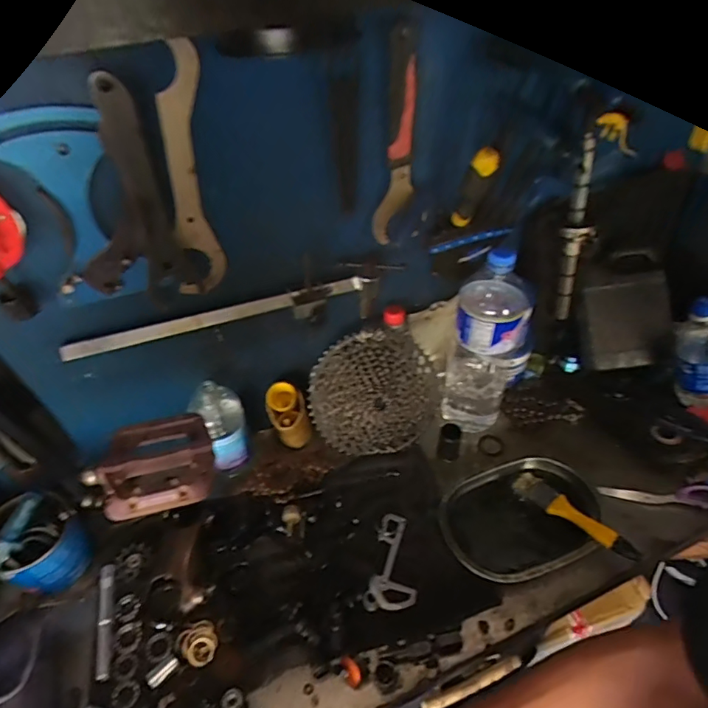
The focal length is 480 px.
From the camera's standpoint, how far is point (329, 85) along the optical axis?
519 mm

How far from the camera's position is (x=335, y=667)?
0.538 m

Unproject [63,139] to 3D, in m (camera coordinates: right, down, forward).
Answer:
(-0.266, -0.196, 0.441)

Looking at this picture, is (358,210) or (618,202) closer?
(358,210)

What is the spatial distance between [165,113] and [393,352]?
1.360 feet

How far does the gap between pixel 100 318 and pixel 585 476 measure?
0.675m

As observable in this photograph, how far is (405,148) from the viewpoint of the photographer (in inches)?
23.14

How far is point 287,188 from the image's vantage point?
23.29 inches

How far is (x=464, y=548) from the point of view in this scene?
0.619m

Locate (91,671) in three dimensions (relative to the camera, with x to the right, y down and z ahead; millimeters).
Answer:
(-300, 363, 551)

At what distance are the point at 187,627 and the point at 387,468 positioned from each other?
0.329 metres

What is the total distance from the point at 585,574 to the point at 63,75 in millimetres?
758

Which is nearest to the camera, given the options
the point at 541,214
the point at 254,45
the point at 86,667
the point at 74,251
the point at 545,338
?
the point at 254,45

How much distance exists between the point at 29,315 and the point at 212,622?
410 millimetres

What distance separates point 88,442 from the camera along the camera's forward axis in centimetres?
65.7

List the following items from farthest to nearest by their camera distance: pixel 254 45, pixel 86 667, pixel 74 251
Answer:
pixel 86 667 > pixel 74 251 > pixel 254 45

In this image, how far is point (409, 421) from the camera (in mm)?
733

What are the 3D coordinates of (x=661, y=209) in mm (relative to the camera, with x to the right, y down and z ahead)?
(494, -233, 775)

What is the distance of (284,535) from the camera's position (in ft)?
2.141

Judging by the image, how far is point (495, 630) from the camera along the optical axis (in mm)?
562

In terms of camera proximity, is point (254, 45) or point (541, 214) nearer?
point (254, 45)

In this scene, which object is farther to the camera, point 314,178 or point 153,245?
point 314,178

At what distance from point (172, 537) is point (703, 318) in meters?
0.751
